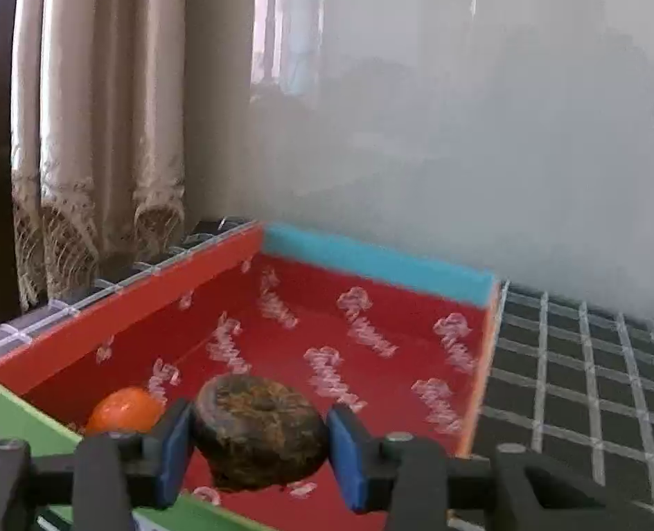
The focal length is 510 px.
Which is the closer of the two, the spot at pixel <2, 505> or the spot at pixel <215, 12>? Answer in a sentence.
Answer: The spot at pixel <2, 505> is in front.
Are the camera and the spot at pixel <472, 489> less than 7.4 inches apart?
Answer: Yes.
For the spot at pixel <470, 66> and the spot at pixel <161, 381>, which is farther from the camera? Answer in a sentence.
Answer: The spot at pixel <470, 66> is the farther one.
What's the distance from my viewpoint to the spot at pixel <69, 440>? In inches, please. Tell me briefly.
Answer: 5.2 inches or so.
